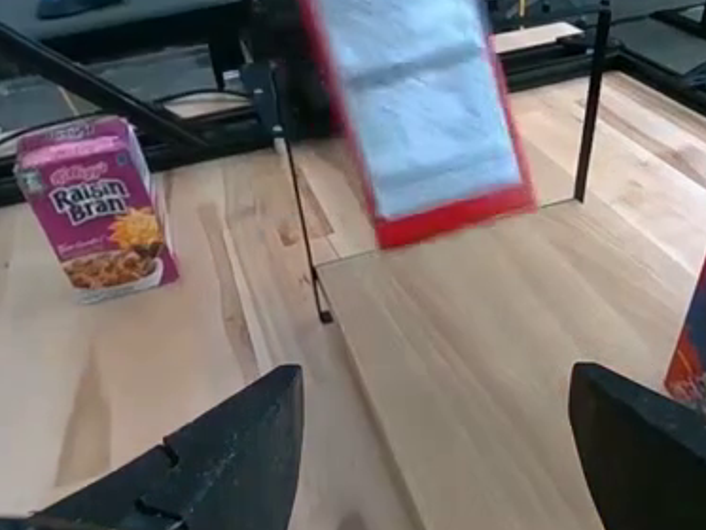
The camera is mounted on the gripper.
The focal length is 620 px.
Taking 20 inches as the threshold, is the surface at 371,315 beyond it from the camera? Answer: No
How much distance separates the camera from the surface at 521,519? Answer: Approx. 10.1 inches
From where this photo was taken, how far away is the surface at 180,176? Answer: Approx. 24.9 inches
